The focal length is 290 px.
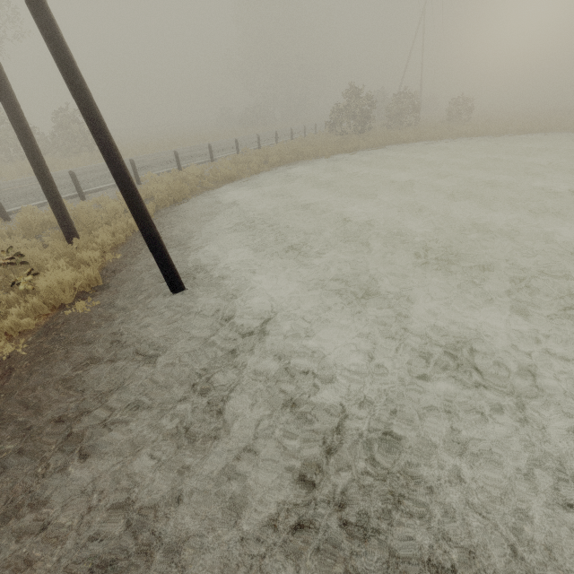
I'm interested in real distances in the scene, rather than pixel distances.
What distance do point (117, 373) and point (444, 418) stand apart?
4.13 m

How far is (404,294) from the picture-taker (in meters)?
5.27

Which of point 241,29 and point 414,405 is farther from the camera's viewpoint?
point 241,29

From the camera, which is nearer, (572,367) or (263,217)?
(572,367)

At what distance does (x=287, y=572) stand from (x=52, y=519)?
209 cm

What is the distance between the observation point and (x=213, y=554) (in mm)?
2289

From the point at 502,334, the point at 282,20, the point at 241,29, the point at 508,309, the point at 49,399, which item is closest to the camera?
the point at 49,399

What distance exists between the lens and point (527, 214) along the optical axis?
330 inches

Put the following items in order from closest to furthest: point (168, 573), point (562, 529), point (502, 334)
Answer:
point (168, 573), point (562, 529), point (502, 334)

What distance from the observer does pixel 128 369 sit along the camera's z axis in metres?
3.94

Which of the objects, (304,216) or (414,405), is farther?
(304,216)

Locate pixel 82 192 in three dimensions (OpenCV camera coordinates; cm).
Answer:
(-786, -365, 1106)

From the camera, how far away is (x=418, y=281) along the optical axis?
5.64 metres

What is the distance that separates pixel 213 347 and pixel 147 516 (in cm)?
207

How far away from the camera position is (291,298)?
529cm

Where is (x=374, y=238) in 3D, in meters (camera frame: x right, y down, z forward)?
(2.27, -1.27, 7.46)

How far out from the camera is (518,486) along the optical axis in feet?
8.62

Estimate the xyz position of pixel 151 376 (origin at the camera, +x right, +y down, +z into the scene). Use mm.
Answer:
(-1818, 1194, 3840)

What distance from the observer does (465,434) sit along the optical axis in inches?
120

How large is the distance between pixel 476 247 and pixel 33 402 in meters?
8.61

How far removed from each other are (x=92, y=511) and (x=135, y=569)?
26.6 inches

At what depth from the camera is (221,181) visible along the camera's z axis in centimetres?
1327
